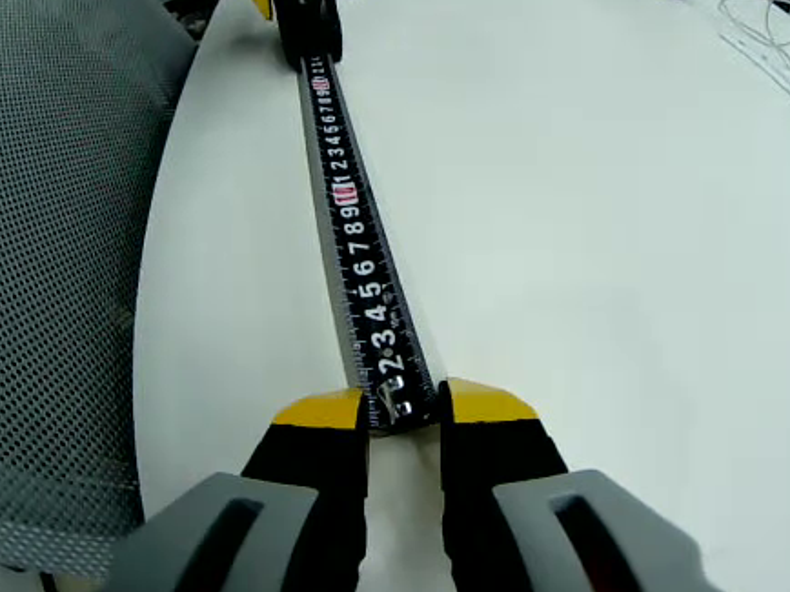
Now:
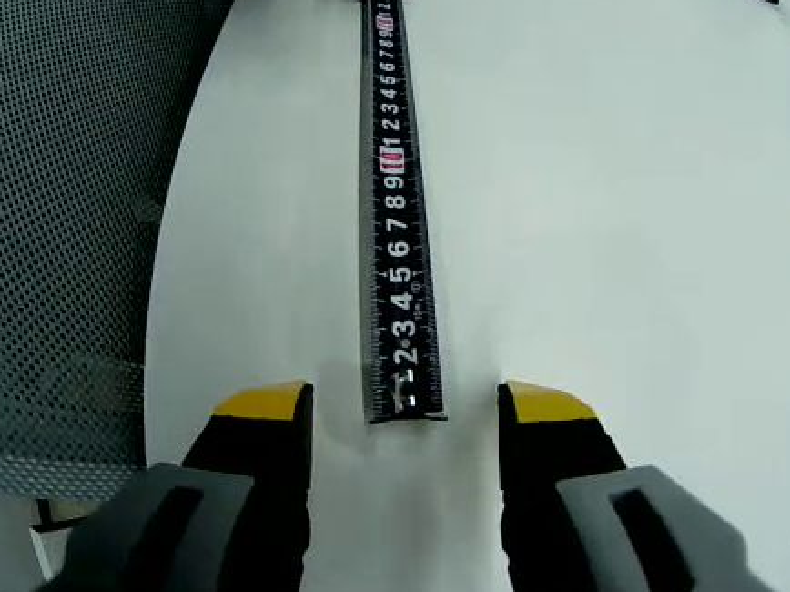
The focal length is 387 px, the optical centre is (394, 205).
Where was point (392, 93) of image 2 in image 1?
[336, 140]
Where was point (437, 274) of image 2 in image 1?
[407, 285]
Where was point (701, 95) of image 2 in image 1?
[625, 86]
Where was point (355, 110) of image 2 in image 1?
[304, 162]
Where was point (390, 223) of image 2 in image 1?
[352, 246]
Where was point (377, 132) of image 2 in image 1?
[327, 172]
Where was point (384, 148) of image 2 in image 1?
[336, 185]
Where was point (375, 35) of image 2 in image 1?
[314, 95]
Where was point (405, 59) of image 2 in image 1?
[343, 110]
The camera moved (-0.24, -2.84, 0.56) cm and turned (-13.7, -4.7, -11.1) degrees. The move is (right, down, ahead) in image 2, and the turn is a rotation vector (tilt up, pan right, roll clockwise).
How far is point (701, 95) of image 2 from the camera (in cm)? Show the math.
Same point in image 1: (625, 86)
Lens distortion: too large to triangulate
Depth ≈ 18.9 cm
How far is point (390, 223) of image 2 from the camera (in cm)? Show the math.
Same point in image 1: (352, 246)
Lens distortion: small
Without the rotation = (352, 246) rotated by (13.7, 4.7, 11.1) degrees = (386, 148)
Disparity in y = 148 - 223 = -75 px
Pixels from centre = 148 - 205 = -57 px
Depth = (focal length * move down - pixels from centre * move ahead) / disparity = (387 * (-2.84) - (-57) * 0.56) / (-75) = (-1099.08 - (-31.92)) / (-75) = -1067.16 / (-75) = 14.2 cm
